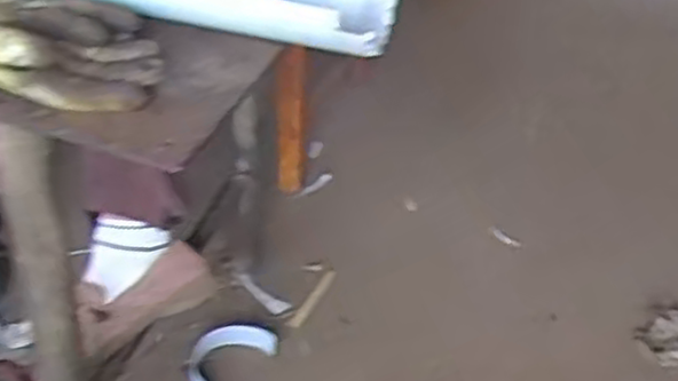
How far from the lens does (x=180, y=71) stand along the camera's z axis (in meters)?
0.62

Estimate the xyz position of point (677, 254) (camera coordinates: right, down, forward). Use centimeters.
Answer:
(56.1, 10.6, 140.8)

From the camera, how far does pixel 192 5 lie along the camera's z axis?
63.2 cm

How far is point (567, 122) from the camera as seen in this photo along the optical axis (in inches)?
73.59

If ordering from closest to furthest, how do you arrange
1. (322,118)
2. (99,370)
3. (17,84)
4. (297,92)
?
(17,84) → (99,370) → (297,92) → (322,118)

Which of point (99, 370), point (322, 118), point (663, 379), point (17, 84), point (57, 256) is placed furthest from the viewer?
point (322, 118)

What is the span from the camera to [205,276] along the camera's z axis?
102.7 cm

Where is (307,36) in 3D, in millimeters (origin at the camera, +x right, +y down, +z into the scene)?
(-23, -114, 625)

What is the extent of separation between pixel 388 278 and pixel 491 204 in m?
0.39

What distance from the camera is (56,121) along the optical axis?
0.56 metres

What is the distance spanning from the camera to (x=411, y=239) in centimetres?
145.4

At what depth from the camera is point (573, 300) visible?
53.03 inches

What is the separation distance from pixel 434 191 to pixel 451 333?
34.5 centimetres

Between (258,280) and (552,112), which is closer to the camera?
(258,280)

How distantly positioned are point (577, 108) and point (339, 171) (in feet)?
2.13

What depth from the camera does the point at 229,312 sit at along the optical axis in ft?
4.33

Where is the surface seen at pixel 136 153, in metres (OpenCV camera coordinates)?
(-0.128, -0.023, 0.543)

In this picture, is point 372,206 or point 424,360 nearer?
point 424,360

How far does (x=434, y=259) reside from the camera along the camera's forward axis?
4.596 ft

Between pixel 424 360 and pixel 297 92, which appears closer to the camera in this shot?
pixel 424 360

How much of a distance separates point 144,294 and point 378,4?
0.49 meters

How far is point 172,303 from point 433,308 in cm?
48.7

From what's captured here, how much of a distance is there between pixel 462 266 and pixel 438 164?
303 mm
